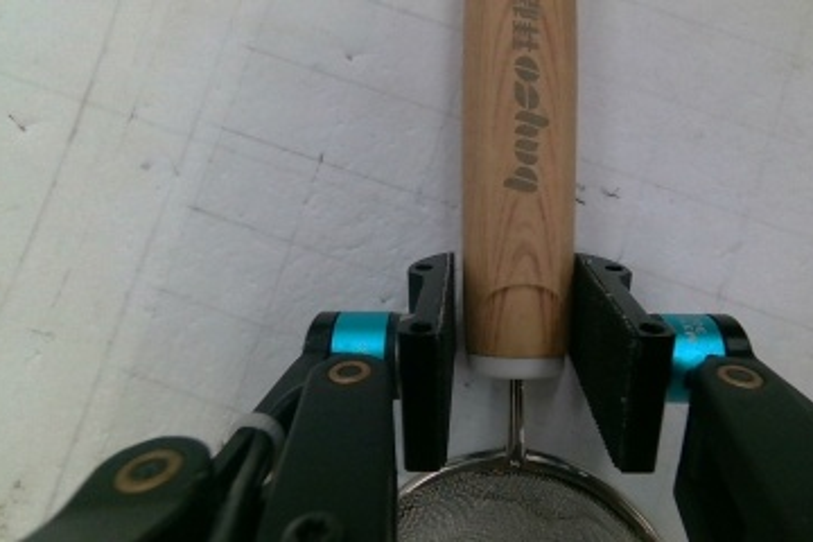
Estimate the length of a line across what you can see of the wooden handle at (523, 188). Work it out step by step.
Real span ≈ 1.9 cm
Edge pixels: (464, 188), (572, 188)
Span in the image = 572 - 464 = 108 px
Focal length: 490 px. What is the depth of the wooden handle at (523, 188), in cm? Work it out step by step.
Depth = focal length · real span / span in the image = 490 · 1.9 / 108 = 8.6 cm
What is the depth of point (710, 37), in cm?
11.3
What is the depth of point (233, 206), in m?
0.110
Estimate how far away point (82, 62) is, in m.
0.112
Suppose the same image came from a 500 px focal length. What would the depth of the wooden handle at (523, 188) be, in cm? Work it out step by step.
Depth = focal length · real span / span in the image = 500 · 1.9 / 108 = 8.8 cm
